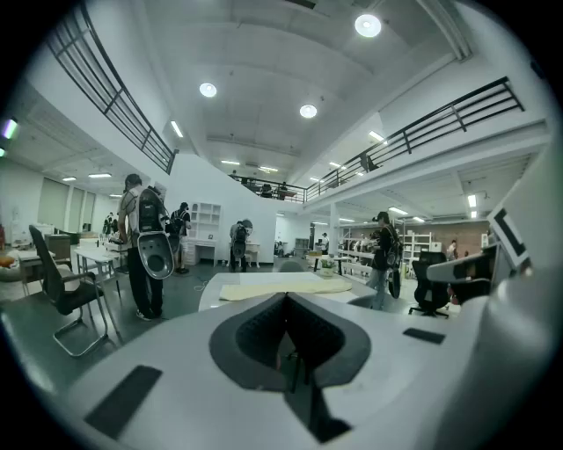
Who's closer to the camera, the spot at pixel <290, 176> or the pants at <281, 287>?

the pants at <281, 287>

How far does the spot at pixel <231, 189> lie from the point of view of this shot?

about 4.38 meters

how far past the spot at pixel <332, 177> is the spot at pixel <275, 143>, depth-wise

about 1.91 meters

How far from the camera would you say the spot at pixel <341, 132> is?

about 4.17 meters

